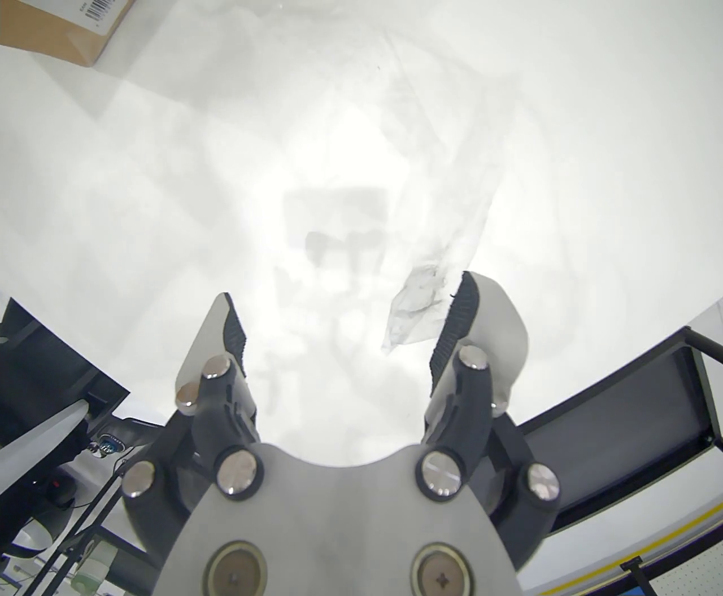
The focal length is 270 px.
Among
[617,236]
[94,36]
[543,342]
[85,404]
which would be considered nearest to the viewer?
[94,36]

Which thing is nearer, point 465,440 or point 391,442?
point 465,440

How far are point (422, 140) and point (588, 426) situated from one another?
0.622 m

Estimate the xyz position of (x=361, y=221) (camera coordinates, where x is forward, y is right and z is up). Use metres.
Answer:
(0.179, 0.004, 0.044)

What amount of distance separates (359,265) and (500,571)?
164 millimetres

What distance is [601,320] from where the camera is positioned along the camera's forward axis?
19.7cm

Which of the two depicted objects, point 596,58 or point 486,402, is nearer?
point 486,402

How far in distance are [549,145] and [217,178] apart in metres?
0.210

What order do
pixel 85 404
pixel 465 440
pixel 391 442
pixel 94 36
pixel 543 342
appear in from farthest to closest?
pixel 85 404 > pixel 391 442 > pixel 543 342 > pixel 94 36 > pixel 465 440

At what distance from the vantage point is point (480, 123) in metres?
0.152

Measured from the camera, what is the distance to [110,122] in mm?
162

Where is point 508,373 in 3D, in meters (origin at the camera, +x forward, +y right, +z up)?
(0.076, 0.044, -0.025)

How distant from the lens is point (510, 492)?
2.35 inches

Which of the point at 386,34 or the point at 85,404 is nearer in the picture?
the point at 386,34

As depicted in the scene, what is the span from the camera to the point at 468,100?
0.486 ft

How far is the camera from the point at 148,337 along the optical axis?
22.5cm

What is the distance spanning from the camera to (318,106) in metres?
0.154

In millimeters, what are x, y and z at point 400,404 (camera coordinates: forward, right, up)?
(237, 41, -104)

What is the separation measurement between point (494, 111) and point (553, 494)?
18.0 cm

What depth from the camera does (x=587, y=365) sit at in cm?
21.3

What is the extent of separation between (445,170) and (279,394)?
224 mm

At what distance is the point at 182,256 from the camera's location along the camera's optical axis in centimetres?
19.5

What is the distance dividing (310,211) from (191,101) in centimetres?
9.7
